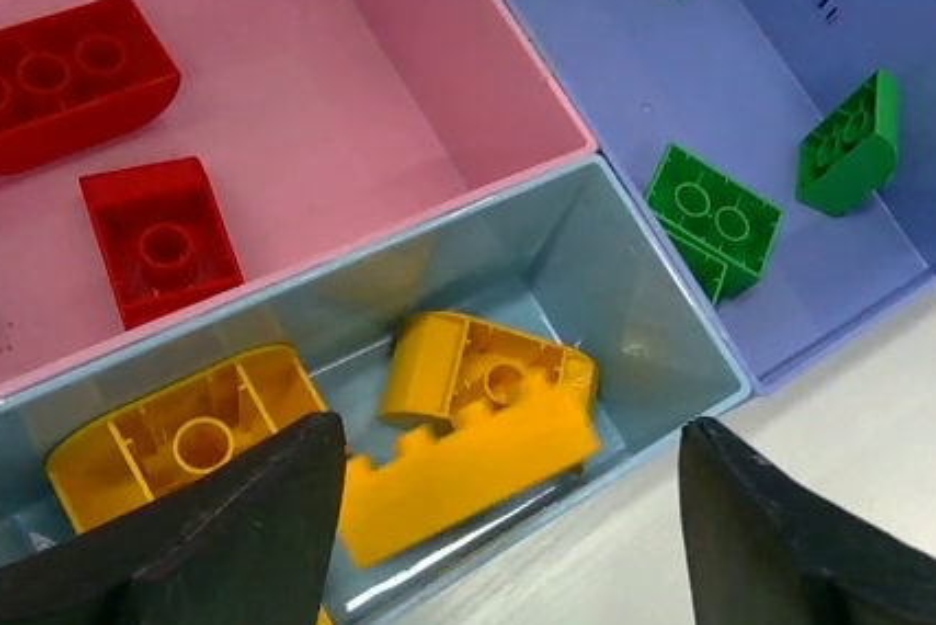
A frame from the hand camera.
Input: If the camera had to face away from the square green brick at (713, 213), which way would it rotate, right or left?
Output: left
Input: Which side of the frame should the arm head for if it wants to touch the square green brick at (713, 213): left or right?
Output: right
